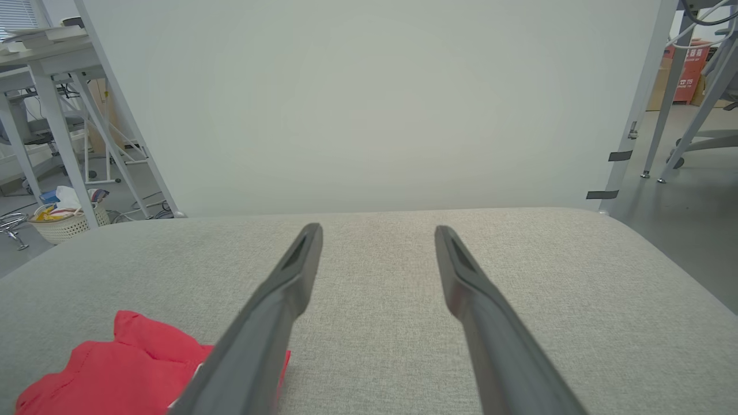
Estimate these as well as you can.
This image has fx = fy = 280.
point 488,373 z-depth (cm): 6.3
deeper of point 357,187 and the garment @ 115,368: point 357,187
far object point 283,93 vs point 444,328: point 283,93
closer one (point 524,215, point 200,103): point 524,215
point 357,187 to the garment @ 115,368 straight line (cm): 56.8
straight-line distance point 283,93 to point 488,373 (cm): 69.2
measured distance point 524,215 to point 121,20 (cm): 95.4
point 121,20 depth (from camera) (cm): 62.1
